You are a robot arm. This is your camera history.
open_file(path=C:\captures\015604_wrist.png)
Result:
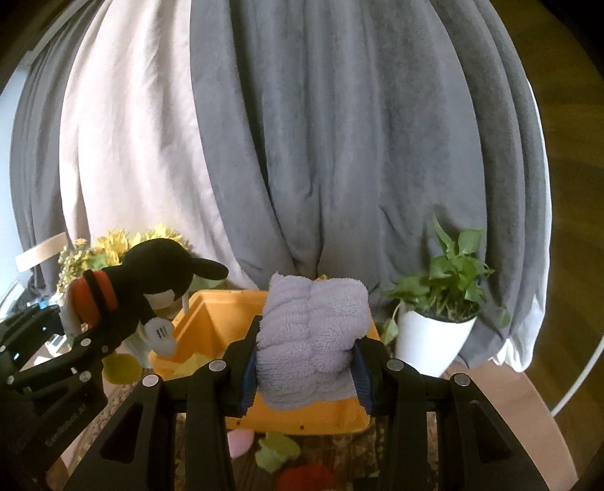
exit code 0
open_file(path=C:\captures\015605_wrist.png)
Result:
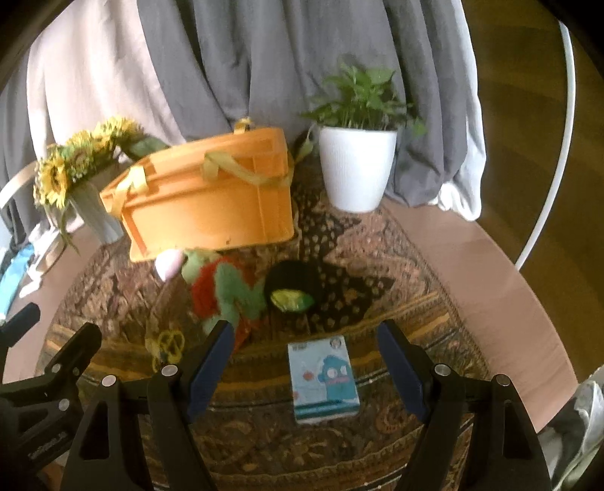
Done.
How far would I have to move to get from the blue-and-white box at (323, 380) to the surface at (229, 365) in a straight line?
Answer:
Somewhere around 9.9 cm.
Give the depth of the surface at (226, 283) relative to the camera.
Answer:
20.6 cm from the camera.
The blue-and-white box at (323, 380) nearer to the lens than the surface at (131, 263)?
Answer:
Yes
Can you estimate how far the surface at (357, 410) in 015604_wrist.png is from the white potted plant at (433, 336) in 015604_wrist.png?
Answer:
roughly 15.3 cm
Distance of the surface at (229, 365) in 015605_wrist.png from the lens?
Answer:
Maybe 21.0 cm.
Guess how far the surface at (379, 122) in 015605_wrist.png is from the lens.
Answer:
Around 31.9 cm.
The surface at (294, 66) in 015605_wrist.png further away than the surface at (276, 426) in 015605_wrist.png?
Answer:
Yes
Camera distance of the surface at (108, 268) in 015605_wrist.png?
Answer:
32.5 cm, roughly.
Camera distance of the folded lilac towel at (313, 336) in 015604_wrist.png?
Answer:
I'd estimate 9.2 cm.
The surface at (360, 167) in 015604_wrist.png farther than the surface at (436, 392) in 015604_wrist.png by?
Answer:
Around 27.2 cm deeper.
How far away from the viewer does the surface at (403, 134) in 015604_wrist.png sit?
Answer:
Its depth is about 35.1 cm.
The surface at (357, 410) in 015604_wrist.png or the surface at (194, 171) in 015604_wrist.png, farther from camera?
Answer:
The more distant is the surface at (194, 171) in 015604_wrist.png.
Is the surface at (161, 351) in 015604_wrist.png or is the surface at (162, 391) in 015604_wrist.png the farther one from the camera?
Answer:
The surface at (161, 351) in 015604_wrist.png is more distant.
